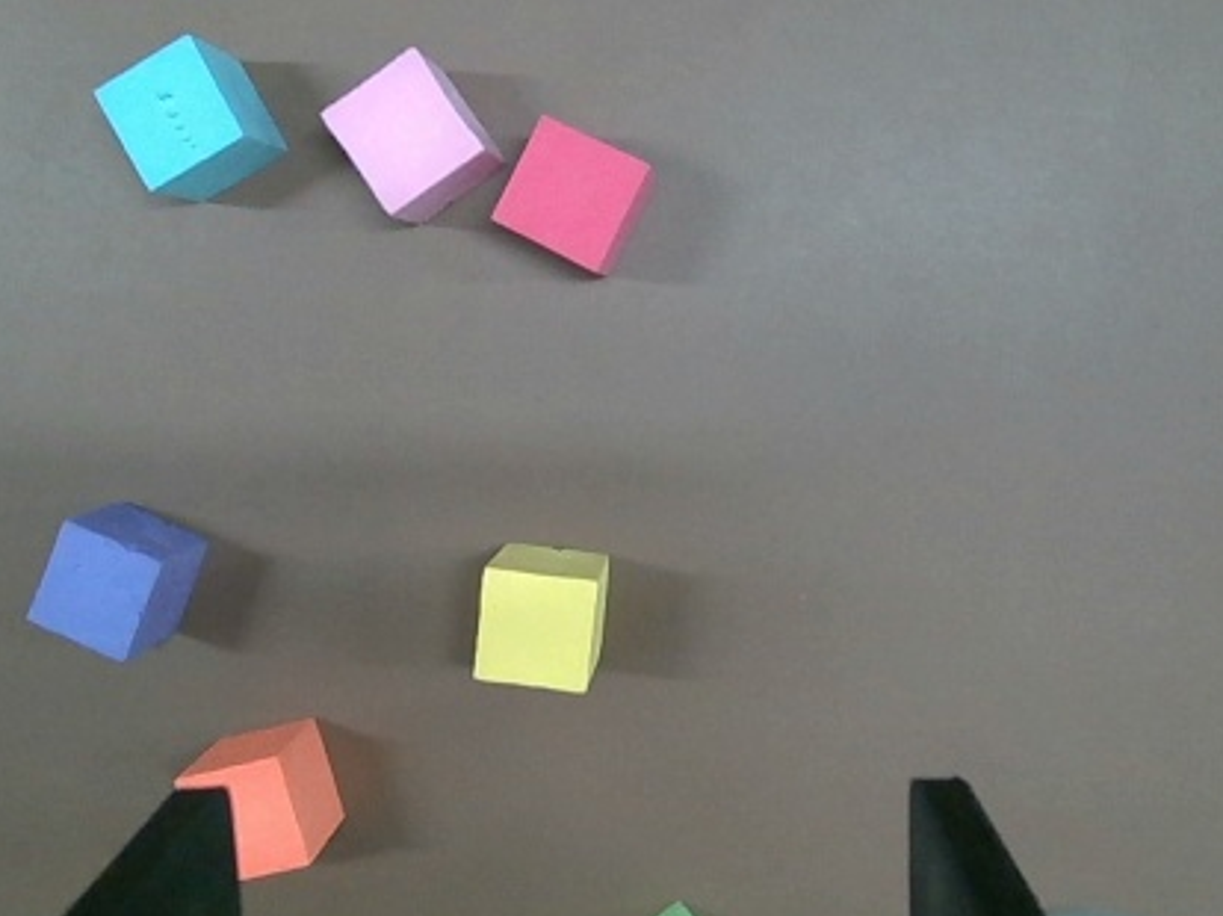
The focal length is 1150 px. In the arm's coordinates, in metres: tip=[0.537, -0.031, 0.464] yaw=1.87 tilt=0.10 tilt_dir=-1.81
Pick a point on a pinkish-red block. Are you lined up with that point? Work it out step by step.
Pinkish-red block: pixel (574, 196)
Where the gripper would land: (699, 434)
Gap right in the picture ≈ -0.058 m
Gap up in the picture ≈ 0.126 m
Picture right, in the arm's axes = (cos(yaw), sin(yaw)) = (cos(1.87), sin(1.87)) = (-0.295, 0.956)
Picture up, in the arm's axes = (-sin(yaw), cos(yaw)) = (-0.956, -0.295)
Move = gap right × picture right + gap up × picture up = -0.058 × (-0.295, 0.956) + 0.126 × (-0.956, -0.295) = (-0.103, -0.093) m
New position = tip + move = (0.537, -0.031) + (-0.103, -0.093) = (0.434, -0.124) m
Length of the move = √((-0.103)² + (-0.093)²) = 0.139 m
Lined up (within 0.02 m)? 0.139 ≥ 0.02, so no
